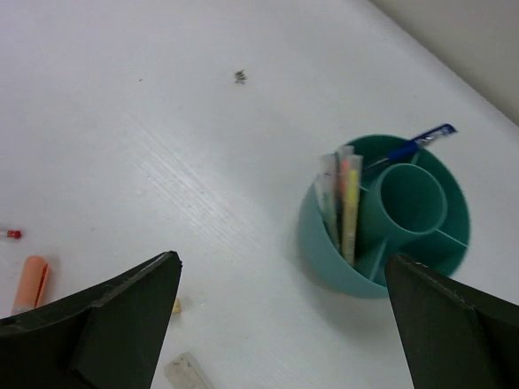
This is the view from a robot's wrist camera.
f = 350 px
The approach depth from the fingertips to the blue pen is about 178 millimeters.
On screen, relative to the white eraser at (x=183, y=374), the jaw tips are higher.
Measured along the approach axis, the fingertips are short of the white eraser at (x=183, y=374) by 9 millimeters.
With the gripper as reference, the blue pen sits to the right.
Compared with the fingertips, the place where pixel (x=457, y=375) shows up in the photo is lower.
